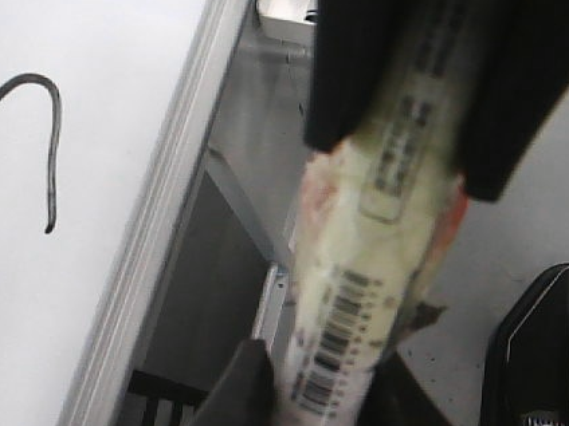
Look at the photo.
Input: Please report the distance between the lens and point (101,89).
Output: ~25.9 cm.
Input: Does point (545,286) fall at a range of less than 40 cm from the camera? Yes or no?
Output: No.
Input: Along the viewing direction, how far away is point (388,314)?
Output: ~9.0 cm.
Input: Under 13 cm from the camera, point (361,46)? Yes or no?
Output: Yes.
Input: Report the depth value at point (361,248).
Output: ~8.7 cm.
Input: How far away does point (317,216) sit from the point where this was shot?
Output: ~9.2 cm.
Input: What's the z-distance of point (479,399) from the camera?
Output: ~102.2 cm.
